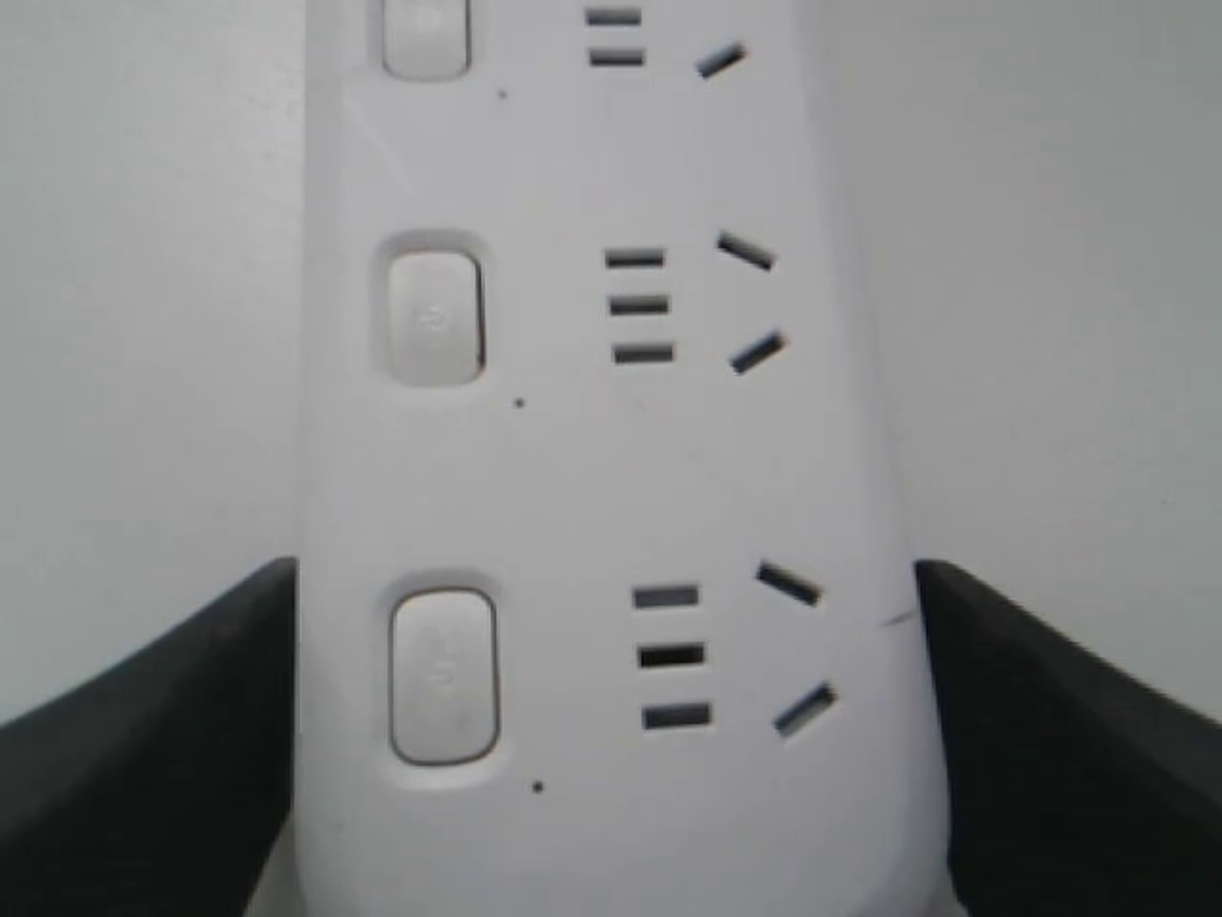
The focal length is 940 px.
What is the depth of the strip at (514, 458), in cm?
11.5
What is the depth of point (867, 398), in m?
0.12
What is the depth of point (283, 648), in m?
0.11
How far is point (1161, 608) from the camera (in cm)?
14.4
